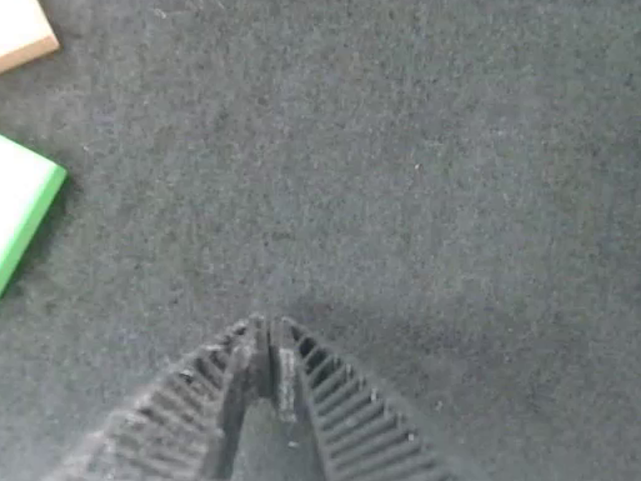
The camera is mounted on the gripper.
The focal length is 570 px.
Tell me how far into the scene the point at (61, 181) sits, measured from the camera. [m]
About 0.135 m from the camera.

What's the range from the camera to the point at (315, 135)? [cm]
It's roughly 15.0 cm from the lens.

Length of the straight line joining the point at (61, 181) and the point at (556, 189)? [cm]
Estimated: 12.7 cm.

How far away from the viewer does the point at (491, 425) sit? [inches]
5.8 in or so.

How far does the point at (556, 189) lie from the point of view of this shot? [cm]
I'd say 15.5 cm.

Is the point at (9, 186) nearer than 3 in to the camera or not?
No.

